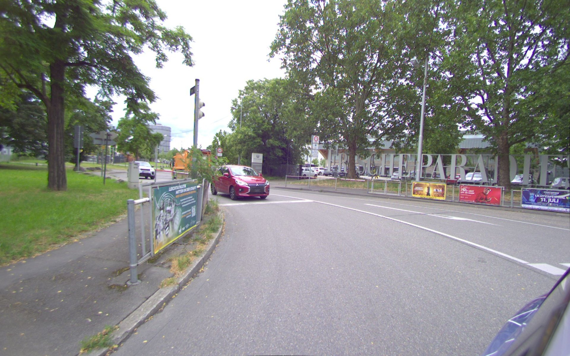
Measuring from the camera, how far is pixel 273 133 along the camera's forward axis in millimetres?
37525

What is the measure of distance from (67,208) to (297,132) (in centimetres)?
2019

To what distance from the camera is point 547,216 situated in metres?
10.6

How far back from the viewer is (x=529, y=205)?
13991 millimetres

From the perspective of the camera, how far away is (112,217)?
6.54 metres

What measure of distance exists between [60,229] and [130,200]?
2.76 metres

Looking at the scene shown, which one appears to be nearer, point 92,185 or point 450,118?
point 92,185

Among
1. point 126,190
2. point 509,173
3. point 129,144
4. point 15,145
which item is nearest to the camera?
point 126,190

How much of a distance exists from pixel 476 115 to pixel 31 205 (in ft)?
76.5

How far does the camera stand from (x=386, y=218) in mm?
8689

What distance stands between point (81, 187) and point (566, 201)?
2009 centimetres

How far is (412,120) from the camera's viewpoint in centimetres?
2916

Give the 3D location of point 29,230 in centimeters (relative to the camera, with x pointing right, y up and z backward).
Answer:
(-414, -88, -485)

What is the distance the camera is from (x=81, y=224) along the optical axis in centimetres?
567

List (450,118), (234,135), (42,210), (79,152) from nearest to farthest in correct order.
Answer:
(42,210)
(450,118)
(234,135)
(79,152)

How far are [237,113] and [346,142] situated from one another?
54.3 ft

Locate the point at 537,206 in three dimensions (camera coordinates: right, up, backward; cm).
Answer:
(1198, -142, -1377)

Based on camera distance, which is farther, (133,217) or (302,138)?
(302,138)

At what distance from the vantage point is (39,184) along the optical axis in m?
10.7

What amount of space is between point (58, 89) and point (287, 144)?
1320 inches

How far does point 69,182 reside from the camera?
12155 mm

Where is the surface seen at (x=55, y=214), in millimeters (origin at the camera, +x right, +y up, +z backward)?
(-4486, -772, -5858)
